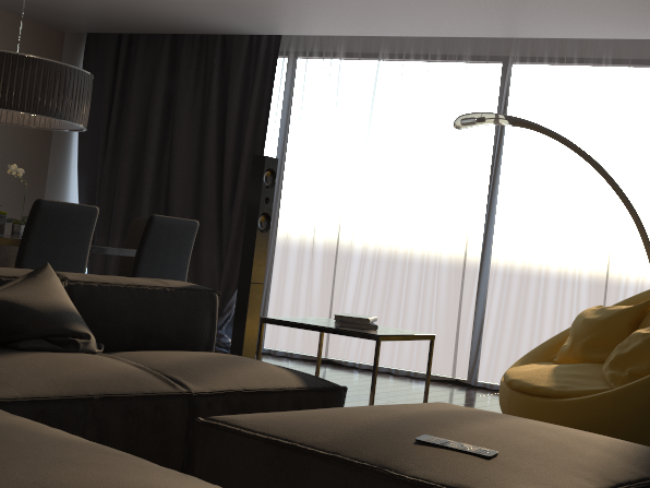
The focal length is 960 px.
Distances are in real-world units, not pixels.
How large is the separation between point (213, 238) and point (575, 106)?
3.15m

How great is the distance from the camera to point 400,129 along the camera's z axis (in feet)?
24.5

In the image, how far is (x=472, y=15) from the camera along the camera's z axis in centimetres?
615

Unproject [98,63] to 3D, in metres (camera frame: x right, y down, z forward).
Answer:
(-1.96, -1.58, 8.87)

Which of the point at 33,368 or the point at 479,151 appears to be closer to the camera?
the point at 33,368

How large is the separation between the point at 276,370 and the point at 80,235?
1.81 metres

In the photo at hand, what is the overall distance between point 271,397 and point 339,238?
14.6ft

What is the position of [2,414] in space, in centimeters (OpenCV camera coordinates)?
(-73, 39, 236)

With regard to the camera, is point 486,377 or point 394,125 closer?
point 486,377

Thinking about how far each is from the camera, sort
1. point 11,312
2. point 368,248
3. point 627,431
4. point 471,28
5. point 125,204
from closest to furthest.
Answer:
point 11,312
point 627,431
point 471,28
point 368,248
point 125,204

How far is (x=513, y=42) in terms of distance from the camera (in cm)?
703

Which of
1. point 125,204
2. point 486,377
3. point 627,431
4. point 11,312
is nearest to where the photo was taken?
point 11,312

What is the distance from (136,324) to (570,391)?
1.82 meters

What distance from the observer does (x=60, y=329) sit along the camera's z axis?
128 inches

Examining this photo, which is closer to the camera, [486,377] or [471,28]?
[471,28]

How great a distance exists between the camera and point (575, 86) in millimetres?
6817

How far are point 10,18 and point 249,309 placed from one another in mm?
4797

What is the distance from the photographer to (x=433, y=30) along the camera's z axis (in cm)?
667

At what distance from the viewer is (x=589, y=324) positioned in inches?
188

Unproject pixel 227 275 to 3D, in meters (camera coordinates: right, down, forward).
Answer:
(-0.77, 0.26, 7.98)

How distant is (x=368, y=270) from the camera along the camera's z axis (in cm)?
755

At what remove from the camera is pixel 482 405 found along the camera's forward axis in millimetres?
6131

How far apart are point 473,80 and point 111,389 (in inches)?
194
